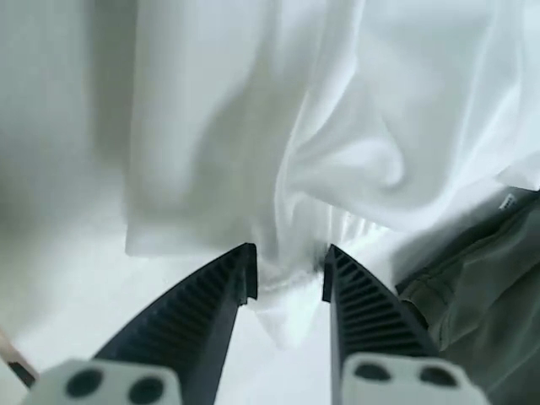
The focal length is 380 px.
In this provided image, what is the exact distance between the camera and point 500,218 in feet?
0.688

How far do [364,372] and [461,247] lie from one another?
150 mm

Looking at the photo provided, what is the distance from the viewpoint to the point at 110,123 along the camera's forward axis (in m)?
0.121

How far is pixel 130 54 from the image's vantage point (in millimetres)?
118

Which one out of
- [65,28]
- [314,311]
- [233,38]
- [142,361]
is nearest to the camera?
[142,361]

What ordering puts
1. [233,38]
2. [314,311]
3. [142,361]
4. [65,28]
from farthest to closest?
[314,311], [233,38], [65,28], [142,361]

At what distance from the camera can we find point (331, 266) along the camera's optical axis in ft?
0.417

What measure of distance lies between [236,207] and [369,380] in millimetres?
84

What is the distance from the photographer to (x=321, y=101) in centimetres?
14.1

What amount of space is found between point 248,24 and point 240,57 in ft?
0.037

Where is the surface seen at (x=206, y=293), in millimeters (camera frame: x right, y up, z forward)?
(-21, -26, 111)

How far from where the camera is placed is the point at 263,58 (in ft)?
0.447

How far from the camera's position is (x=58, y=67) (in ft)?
0.364

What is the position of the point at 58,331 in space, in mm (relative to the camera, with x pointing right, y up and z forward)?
(-75, -44, 130)

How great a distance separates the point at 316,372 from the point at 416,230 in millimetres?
85

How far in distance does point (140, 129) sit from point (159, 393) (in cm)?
8.3

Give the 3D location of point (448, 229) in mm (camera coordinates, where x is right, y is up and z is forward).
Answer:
(88, -14, 197)

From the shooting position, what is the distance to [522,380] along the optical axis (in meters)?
0.237

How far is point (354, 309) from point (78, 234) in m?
0.091

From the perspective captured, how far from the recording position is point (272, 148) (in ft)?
0.465

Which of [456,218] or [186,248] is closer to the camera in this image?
[186,248]

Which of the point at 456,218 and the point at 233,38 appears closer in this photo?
the point at 233,38

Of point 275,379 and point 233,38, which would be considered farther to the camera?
point 275,379
